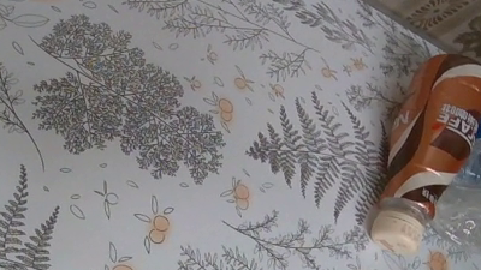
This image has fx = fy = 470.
For the bottle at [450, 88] to end up horizontally centred in the image, which way sideways does it need to move?
=> left
Is the bottle too big across to fit between gripper fingers set to 22 millimeters? Answer yes or no.
=> yes
